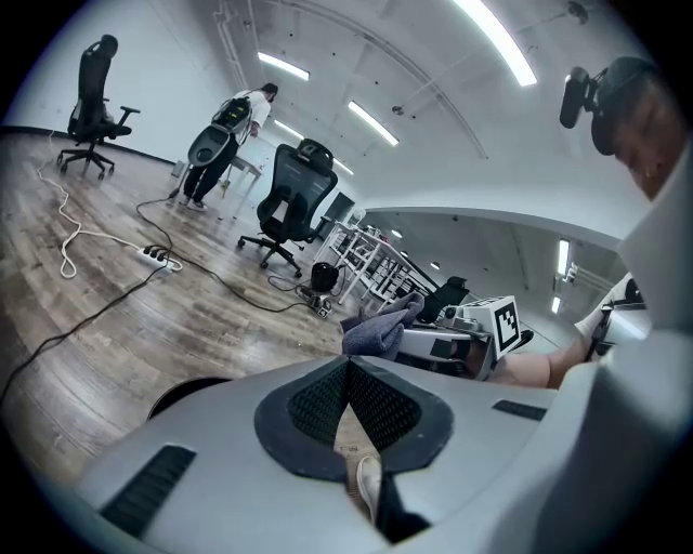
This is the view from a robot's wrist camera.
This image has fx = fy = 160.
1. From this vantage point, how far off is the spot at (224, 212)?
Looks like 1954 millimetres.
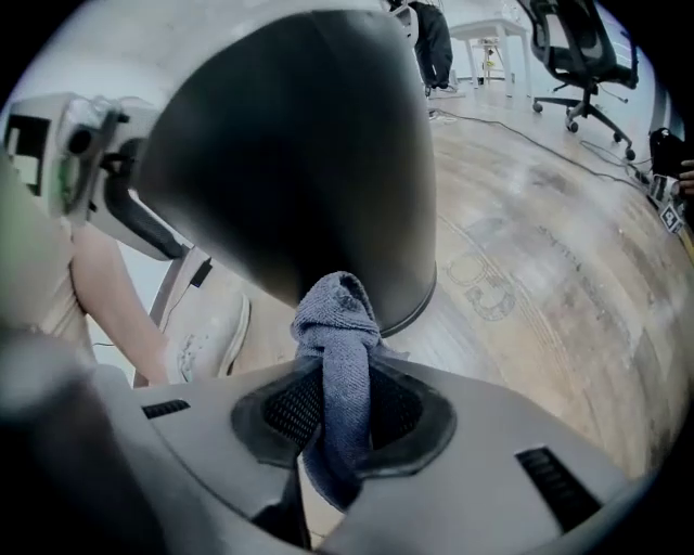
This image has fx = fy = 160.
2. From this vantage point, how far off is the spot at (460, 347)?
Looks like 163 millimetres.
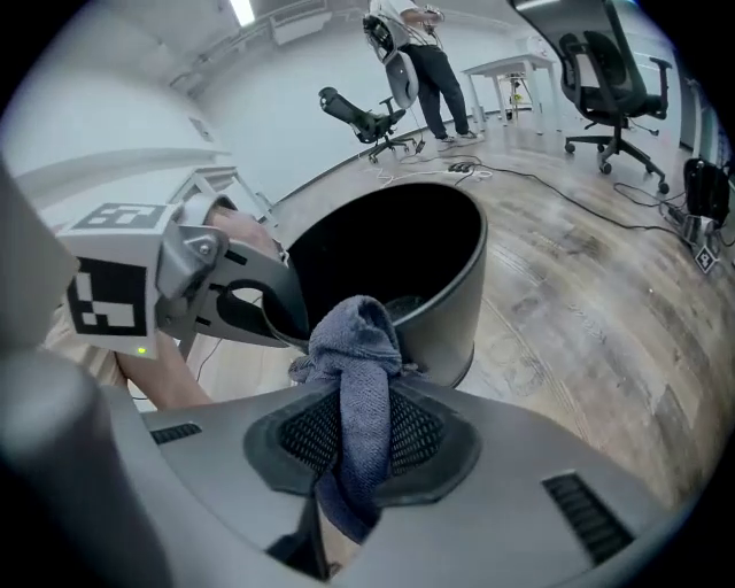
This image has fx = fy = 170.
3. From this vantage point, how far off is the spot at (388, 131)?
Looks like 1713 millimetres.
